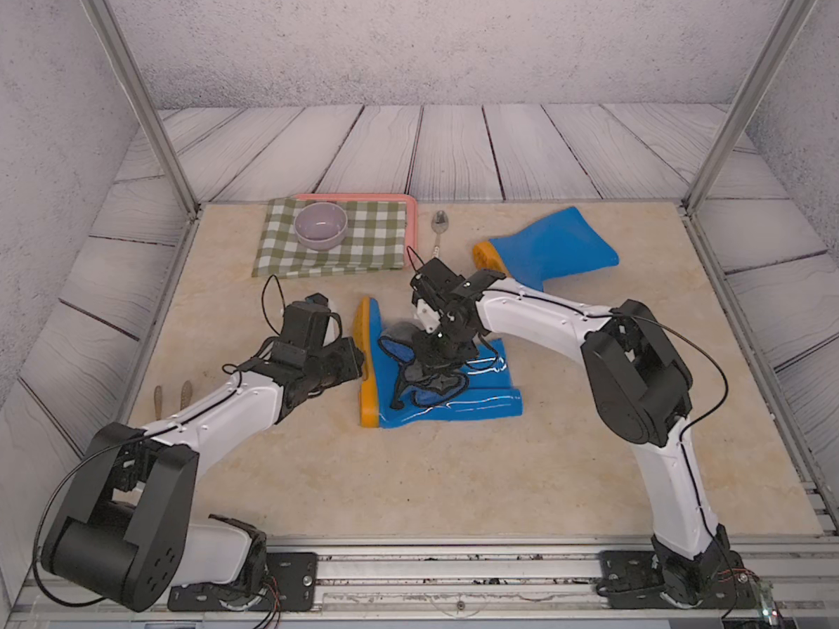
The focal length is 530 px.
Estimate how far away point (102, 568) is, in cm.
41.9
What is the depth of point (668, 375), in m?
0.57
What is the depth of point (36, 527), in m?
0.41
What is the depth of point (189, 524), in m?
0.46
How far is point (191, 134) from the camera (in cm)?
112.3
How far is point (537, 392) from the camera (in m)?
0.93
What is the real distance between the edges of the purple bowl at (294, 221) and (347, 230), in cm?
11.8
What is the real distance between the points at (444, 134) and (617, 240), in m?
0.44
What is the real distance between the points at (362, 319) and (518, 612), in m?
0.49
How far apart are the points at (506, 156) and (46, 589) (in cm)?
102.1
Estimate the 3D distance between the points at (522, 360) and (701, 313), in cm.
38.0
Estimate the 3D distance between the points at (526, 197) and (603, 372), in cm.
76.9
